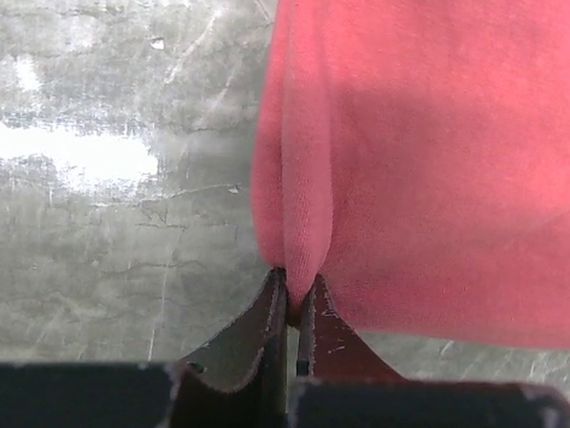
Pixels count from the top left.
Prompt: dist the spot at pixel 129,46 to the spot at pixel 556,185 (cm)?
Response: 13.2 centimetres.

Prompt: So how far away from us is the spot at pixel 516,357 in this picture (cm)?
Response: 17.5 centimetres.

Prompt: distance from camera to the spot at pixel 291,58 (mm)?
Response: 129 millimetres.

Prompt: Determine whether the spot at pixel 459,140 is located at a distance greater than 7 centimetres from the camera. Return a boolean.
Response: True

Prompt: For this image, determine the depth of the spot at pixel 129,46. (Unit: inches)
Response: 5.0 inches.

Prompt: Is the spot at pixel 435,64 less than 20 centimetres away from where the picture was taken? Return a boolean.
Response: True

